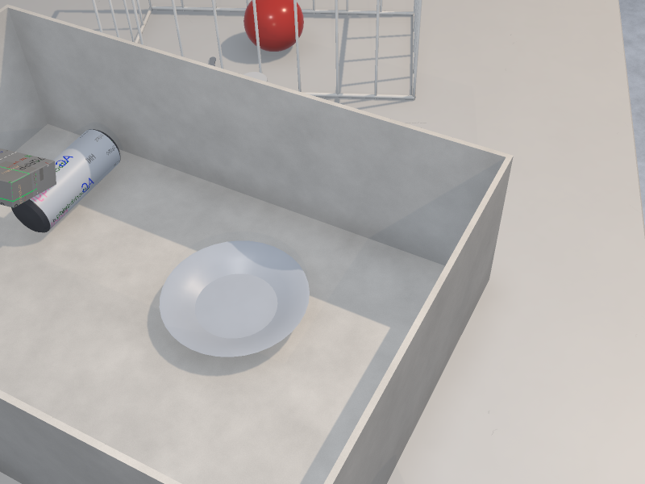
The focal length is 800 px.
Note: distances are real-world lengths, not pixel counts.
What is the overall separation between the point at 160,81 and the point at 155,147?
0.107m

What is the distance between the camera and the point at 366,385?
74.9cm

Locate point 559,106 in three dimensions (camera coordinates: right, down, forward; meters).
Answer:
(0.306, -0.174, 1.035)

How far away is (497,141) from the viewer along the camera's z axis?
3.250 ft

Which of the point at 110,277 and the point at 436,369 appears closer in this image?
the point at 436,369

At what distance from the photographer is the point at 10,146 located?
98.7 centimetres

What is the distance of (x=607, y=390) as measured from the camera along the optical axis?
0.743 m

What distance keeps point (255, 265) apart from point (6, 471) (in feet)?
1.006

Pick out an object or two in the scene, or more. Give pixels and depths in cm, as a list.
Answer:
- plate (234,298): 82.0 cm

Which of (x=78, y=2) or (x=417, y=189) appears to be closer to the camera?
(x=417, y=189)

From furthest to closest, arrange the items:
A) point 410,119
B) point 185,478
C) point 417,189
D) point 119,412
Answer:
1. point 410,119
2. point 417,189
3. point 119,412
4. point 185,478

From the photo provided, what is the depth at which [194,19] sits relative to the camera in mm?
1202

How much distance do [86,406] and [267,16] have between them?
1.920ft

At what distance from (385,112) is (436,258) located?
0.875 feet

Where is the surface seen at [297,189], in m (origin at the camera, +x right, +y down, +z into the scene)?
(-0.028, -0.058, 0.881)

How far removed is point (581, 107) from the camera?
3.388ft

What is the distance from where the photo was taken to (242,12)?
121.2cm

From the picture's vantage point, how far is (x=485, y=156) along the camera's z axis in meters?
0.724
